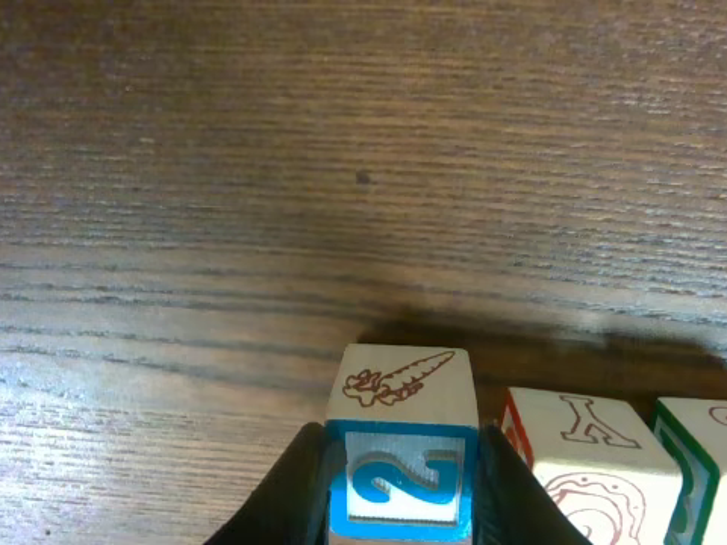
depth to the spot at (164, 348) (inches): 5.1
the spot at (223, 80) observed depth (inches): 4.4
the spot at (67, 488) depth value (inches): 5.7
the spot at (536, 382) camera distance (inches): 4.8
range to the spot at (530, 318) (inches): 4.6
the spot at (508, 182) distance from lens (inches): 4.3
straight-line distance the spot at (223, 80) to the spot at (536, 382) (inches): 4.1
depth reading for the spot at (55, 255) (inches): 5.0
